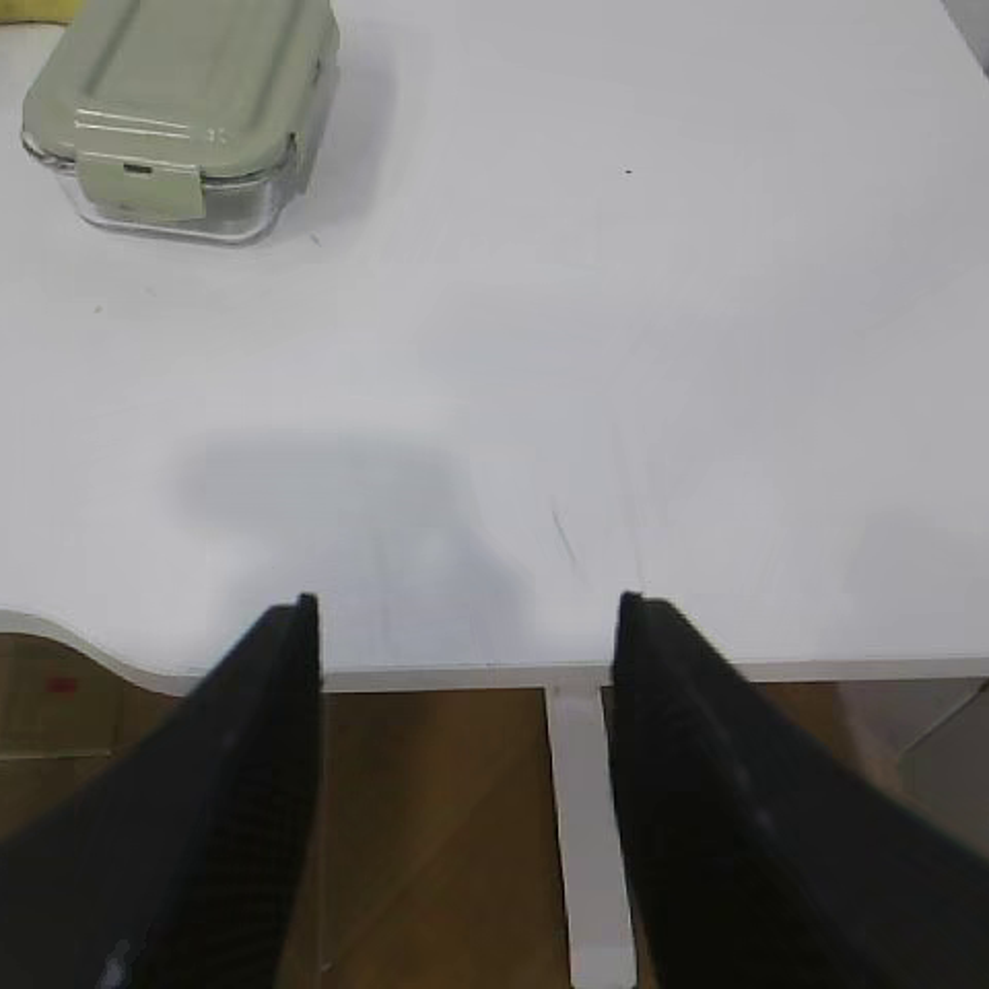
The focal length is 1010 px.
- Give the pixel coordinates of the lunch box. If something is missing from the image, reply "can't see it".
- [184, 101]
